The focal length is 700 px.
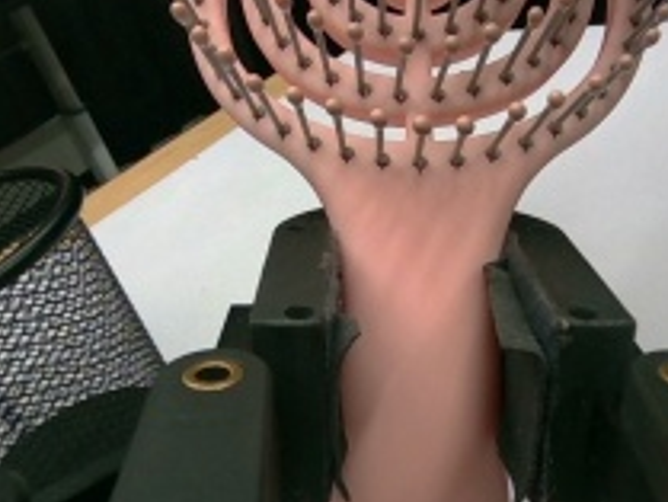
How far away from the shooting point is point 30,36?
164.1 cm

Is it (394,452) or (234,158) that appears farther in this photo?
(234,158)

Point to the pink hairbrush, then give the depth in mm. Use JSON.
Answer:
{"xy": [417, 394], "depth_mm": 89}

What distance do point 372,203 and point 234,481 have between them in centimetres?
4.6

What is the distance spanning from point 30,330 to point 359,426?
0.368ft

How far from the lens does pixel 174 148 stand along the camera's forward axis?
0.56m

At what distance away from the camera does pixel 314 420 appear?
0.260ft

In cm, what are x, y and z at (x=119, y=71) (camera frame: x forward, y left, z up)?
(188.6, 56.0, 46.8)

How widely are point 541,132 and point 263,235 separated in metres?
0.27

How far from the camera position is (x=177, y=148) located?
1.846ft

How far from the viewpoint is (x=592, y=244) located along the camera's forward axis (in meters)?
0.27

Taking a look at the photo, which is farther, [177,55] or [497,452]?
[177,55]

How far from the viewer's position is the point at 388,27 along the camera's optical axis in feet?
0.30

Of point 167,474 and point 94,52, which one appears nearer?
point 167,474

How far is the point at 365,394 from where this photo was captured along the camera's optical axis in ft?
0.30

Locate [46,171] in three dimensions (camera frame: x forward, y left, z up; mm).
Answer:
(211, 85, 23)

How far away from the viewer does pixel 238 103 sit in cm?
10.0

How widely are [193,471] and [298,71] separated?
0.06 meters
